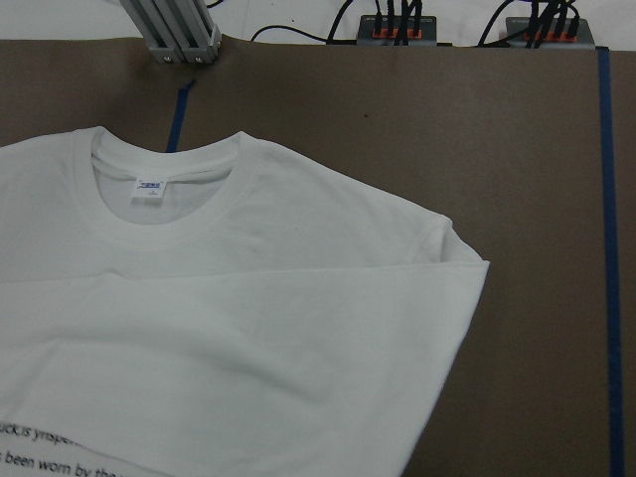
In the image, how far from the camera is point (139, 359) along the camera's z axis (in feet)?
1.27

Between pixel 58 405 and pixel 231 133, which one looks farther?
pixel 231 133

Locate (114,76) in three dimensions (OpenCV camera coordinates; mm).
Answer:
(-214, -168, 480)

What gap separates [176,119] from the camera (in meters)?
0.46

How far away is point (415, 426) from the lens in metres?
0.32

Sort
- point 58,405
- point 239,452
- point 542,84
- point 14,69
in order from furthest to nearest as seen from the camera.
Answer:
point 14,69 > point 542,84 > point 58,405 > point 239,452

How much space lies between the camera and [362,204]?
41.1 centimetres

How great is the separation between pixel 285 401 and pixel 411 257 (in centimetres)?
15.8

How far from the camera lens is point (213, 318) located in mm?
394

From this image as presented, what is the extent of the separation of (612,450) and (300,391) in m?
0.24

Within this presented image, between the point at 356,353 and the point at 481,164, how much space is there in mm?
200

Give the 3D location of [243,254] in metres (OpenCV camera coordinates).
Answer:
(-0.067, 0.016, 0.410)

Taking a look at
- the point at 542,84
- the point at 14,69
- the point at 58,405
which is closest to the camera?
the point at 58,405

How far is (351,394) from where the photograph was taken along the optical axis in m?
0.36

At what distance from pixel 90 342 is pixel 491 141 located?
1.299ft

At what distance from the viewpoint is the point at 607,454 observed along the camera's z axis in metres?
0.34

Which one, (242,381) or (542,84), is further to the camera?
(542,84)

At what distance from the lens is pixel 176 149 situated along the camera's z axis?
1.472ft

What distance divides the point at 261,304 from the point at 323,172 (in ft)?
0.44

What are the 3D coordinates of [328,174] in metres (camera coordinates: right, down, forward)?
(0.008, -0.058, 0.424)

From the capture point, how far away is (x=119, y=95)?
472mm

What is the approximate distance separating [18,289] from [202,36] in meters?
0.29

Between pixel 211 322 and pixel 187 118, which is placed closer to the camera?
pixel 211 322
